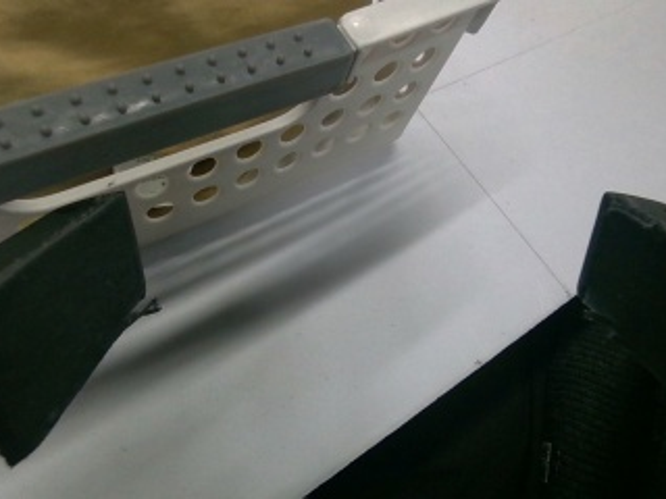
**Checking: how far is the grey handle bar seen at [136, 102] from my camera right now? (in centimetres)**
Approximately 8cm.

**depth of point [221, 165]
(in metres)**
I'd say 0.13m.

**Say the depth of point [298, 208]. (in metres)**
0.17m.

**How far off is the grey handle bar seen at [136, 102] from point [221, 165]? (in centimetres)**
It comes to 5cm.

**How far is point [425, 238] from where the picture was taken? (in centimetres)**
I'd estimate 18cm.

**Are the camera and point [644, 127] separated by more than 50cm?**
No.

